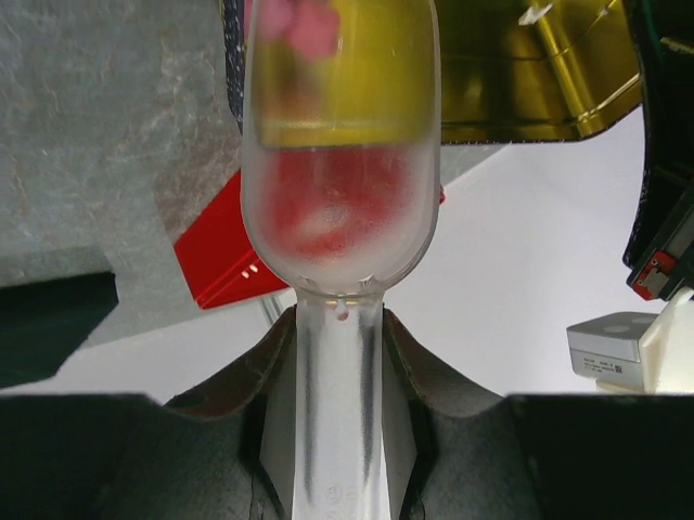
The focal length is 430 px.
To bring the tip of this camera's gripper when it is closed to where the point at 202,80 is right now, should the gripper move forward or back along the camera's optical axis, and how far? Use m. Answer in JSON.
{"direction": "forward", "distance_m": 0.048}

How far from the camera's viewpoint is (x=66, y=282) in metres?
0.328

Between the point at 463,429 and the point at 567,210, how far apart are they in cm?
54.8

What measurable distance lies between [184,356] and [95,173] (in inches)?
19.74

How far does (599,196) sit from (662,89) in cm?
38.2

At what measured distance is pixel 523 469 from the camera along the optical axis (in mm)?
36

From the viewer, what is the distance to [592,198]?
50.0 centimetres

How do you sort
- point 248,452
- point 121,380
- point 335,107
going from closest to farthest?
1. point 248,452
2. point 335,107
3. point 121,380

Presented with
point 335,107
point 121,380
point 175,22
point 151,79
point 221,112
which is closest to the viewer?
point 335,107

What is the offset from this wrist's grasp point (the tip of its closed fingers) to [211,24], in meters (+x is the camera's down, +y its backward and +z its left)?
(-0.117, -0.021, 0.052)

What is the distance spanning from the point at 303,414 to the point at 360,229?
0.188 feet

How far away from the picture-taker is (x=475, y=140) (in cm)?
18.1

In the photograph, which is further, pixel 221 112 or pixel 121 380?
pixel 121 380

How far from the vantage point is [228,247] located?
0.313 metres

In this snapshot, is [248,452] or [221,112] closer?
[248,452]

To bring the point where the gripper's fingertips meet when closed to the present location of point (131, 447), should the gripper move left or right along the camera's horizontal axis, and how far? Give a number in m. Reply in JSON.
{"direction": "left", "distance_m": 0.016}

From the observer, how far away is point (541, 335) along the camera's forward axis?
55.4 centimetres

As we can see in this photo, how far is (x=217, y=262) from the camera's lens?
0.324 m

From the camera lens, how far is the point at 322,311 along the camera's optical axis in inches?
4.65

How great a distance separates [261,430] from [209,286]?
28.2 centimetres

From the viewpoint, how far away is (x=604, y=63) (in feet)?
0.603

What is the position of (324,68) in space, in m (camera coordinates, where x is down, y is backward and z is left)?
(-0.048, -0.105, 0.005)

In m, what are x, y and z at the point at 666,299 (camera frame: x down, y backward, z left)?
(0.014, -0.151, -0.116)

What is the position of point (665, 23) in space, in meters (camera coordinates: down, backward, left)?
(-0.089, -0.157, -0.120)

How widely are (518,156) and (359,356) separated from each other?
504mm

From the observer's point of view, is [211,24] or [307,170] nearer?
[307,170]

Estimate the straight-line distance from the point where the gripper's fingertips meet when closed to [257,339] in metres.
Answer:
0.678
